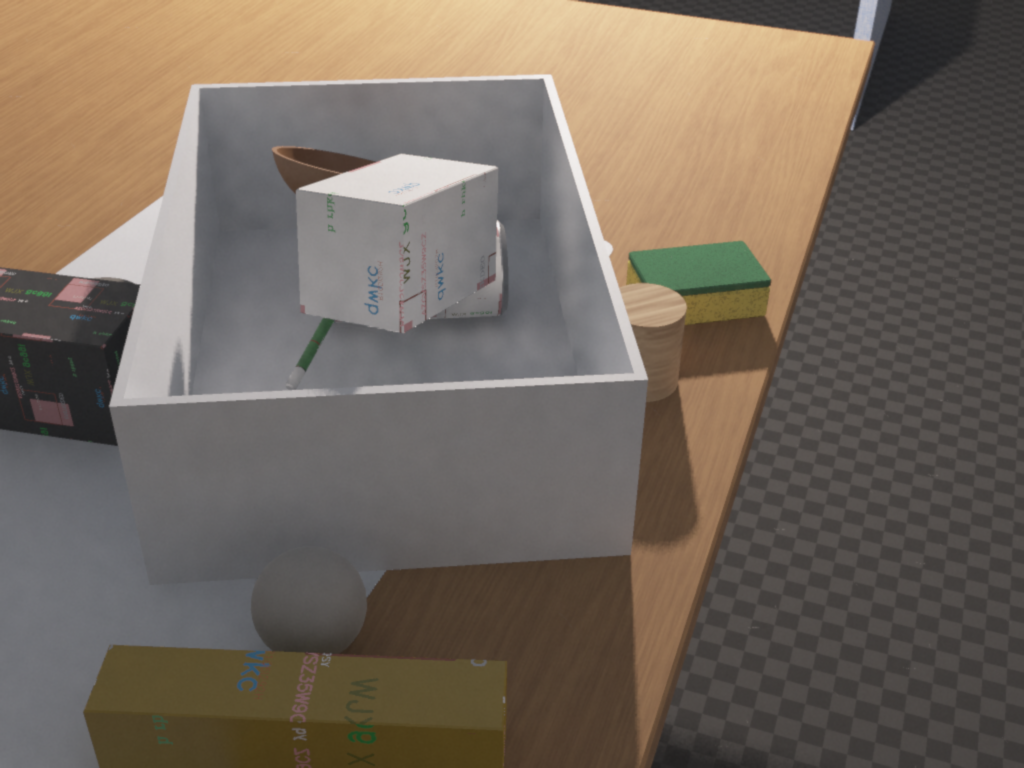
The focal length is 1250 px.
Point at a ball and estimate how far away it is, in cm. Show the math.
Location: (309, 602)
Opposite edges: (251, 597), (366, 601)
Apparent span = sqrt((366 - 251)^2 + (601 - 597)^2) = 115 px
Actual span: about 5.5 cm
Depth = focal length * actual span / apparent span = 1250 * 5.5 / 115 = 59.8 cm
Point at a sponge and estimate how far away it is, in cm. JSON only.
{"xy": [706, 279], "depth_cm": 86.3}
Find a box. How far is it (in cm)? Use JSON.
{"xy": [396, 240], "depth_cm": 68.1}
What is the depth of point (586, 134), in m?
1.117
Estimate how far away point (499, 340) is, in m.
0.848
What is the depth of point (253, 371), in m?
0.816
